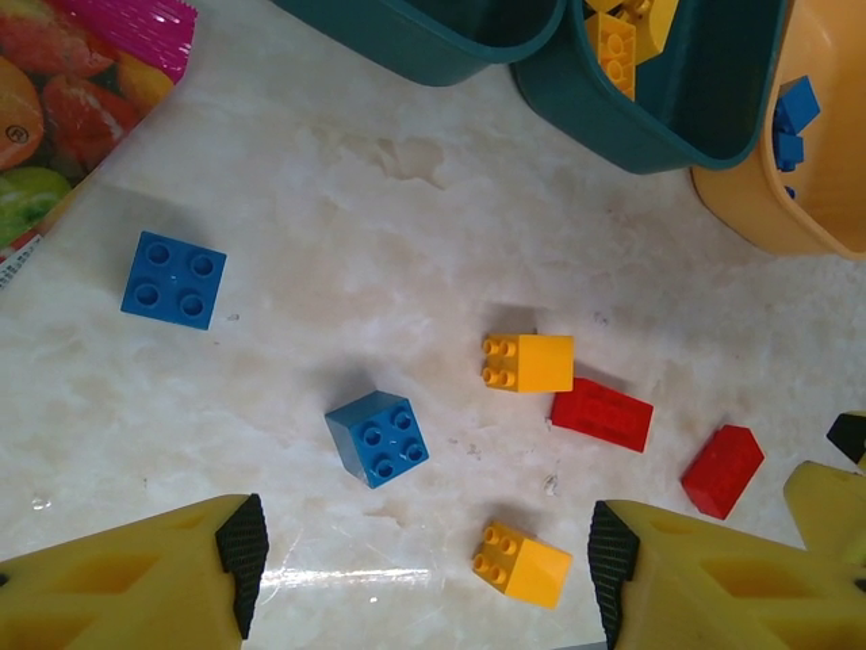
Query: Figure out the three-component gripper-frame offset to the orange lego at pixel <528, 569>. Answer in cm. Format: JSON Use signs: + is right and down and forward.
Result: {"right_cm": 5.5, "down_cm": 17.1, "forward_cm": 13.2}
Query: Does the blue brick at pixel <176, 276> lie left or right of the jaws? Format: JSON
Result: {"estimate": "left"}
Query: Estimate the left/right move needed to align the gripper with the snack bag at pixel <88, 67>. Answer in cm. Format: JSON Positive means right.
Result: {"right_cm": -12.7}
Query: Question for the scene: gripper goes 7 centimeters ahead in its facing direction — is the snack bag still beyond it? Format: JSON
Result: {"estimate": true}
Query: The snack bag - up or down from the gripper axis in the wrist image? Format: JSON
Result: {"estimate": "up"}
